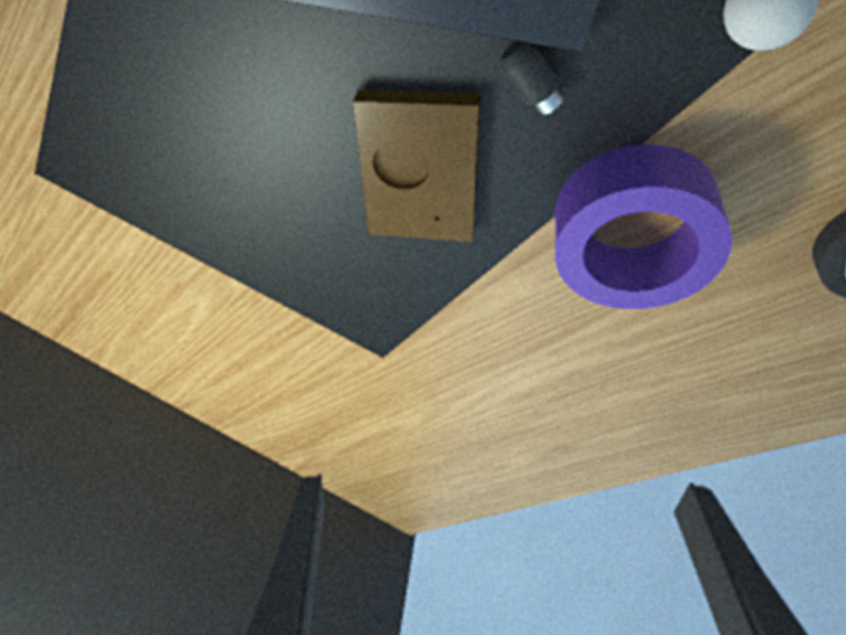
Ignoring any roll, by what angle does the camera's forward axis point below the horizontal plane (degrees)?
About 40 degrees
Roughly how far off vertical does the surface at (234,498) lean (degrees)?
About 0 degrees
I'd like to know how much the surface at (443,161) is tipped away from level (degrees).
About 0 degrees
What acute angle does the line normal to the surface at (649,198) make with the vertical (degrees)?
About 0 degrees
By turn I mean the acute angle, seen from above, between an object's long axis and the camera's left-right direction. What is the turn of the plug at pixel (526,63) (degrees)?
About 49 degrees
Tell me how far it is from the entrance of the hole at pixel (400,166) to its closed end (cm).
About 0.6 centimetres
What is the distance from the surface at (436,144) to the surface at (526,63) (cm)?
About 8.5 centimetres
